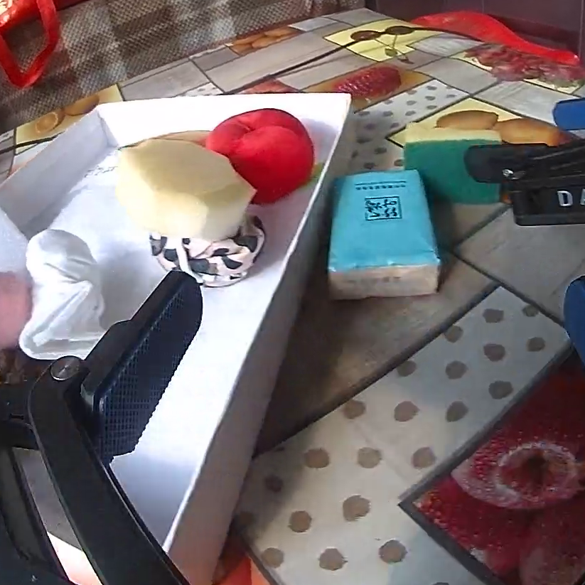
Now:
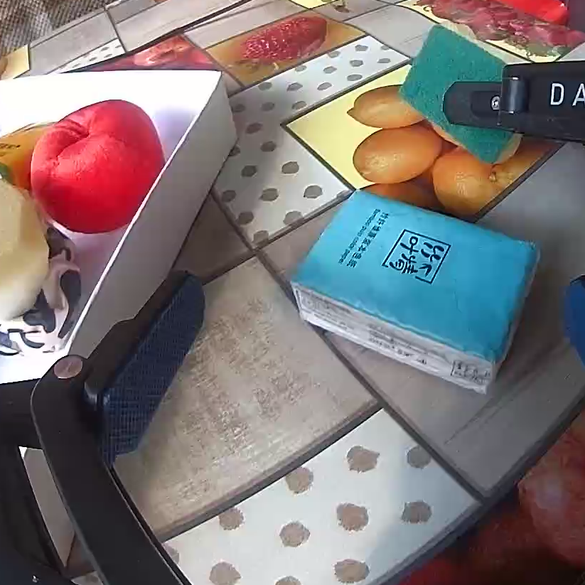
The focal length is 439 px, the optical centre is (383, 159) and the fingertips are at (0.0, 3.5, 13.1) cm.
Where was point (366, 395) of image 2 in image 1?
[488, 279]
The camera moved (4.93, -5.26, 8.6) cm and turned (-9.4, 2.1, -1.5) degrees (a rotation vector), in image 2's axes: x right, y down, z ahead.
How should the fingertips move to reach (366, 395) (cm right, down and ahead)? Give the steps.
Match in image 1: (488, 279)
Lens distortion: too large to triangulate
Depth by eye ≈ 13.1 cm
Right of the camera ≈ -0.6 cm
Down from the camera ≈ 7.9 cm
Offset = (right, down, depth) - fingertips = (-0.6, 7.9, 13.1) - (0.0, 3.5, 13.1) = (-0.6, 4.4, 0.0) cm
Between the fingers? no
